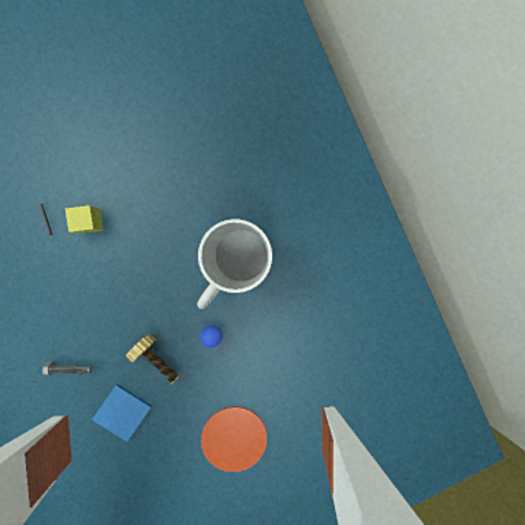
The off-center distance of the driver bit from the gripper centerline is 25.8 centimetres to the left.
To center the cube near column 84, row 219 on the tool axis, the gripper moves 19.9 centimetres to the left and 8.2 centimetres up.
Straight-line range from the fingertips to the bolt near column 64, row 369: 40.5 centimetres.
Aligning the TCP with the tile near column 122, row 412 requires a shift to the left.
